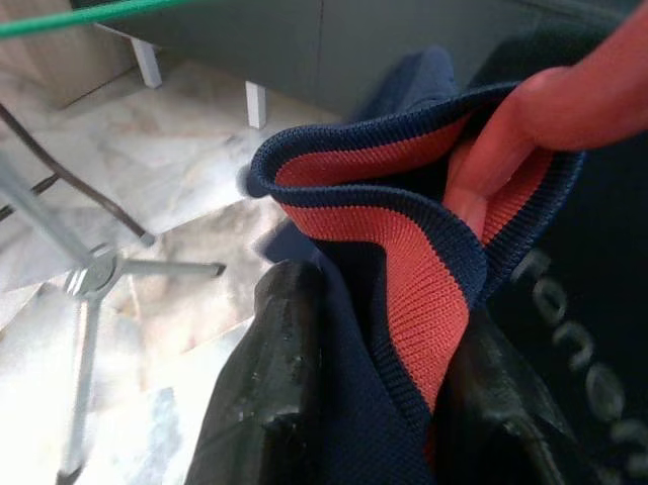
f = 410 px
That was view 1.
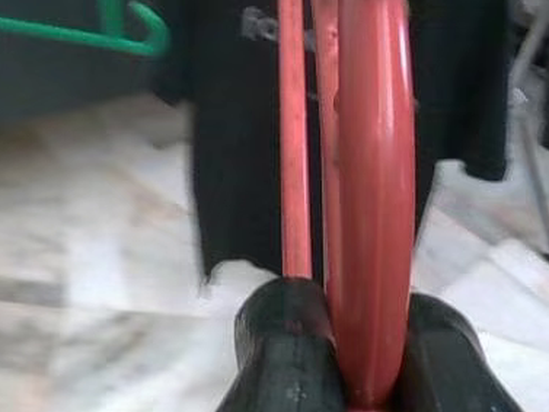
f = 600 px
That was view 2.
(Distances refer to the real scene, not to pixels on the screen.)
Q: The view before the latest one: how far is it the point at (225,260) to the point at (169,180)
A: Roughly 30.2 cm.
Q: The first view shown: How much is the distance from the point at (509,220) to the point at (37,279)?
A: Roughly 102.1 cm.
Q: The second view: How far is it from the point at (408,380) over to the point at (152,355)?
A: Roughly 100.0 cm in a straight line.
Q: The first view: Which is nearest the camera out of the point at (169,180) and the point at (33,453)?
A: The point at (33,453) is the nearer one.
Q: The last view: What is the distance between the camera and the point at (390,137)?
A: I'd estimate 6.6 cm.
